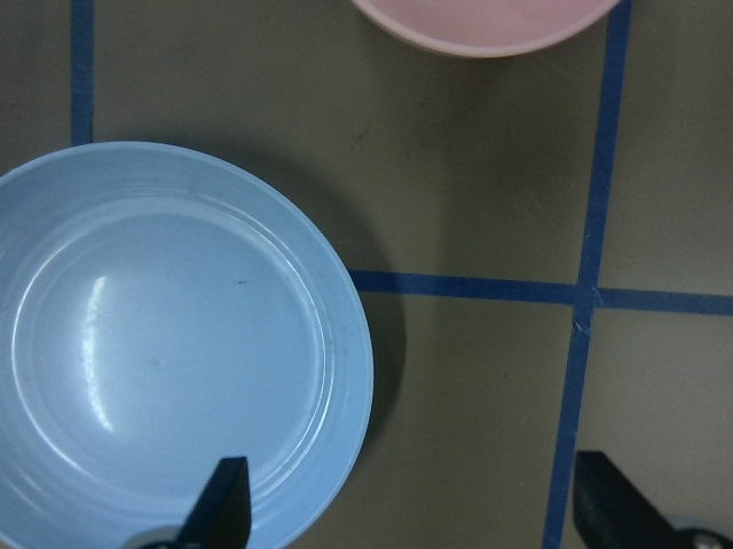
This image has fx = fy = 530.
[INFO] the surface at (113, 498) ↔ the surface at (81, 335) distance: 8 cm.
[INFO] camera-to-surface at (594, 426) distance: 27 cm.
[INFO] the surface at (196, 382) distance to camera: 25 cm.
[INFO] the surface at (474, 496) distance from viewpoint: 27 cm.
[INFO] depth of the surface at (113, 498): 26 cm.
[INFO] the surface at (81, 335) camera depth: 25 cm.
